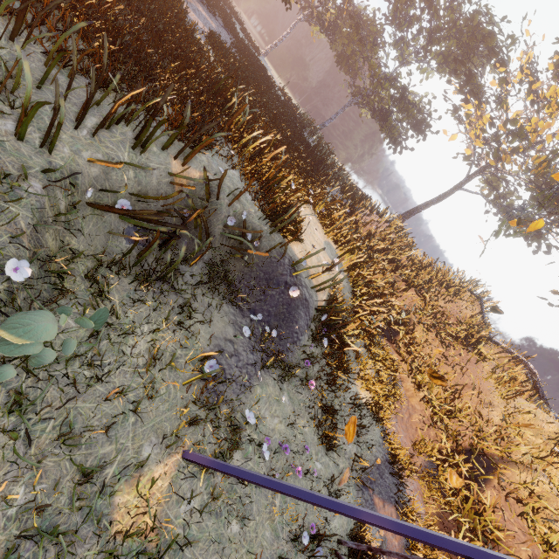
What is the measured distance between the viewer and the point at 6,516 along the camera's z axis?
2508 mm

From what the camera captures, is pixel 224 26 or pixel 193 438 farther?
pixel 224 26

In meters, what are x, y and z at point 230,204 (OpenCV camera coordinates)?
(-1.13, -1.71, 6.41)

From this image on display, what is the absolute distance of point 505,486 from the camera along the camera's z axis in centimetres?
983

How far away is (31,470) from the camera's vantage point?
9.06 ft

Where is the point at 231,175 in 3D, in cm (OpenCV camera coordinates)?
(-129, -275, 743)

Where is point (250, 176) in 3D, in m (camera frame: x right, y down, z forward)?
(-0.85, -2.98, 8.12)

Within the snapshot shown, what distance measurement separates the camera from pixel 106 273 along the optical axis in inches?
161

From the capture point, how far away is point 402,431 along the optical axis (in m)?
11.1

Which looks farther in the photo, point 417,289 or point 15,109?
point 417,289

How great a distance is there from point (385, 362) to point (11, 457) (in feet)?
37.3

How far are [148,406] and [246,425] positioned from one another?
191cm

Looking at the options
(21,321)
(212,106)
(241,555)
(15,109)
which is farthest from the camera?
(212,106)

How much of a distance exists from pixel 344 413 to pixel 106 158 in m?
7.52

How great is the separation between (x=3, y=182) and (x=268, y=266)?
509cm

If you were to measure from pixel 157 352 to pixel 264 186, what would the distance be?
233 inches

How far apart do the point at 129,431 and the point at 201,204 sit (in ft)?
14.8

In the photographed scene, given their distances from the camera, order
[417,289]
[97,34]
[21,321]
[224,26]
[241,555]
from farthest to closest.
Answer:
[224,26] → [417,289] → [97,34] → [241,555] → [21,321]

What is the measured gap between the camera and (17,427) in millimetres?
2846

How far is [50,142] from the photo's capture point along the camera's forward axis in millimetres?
3494

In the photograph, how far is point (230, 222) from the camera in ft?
20.4

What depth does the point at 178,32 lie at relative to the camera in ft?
29.6

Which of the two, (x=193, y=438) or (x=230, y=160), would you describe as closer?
(x=193, y=438)
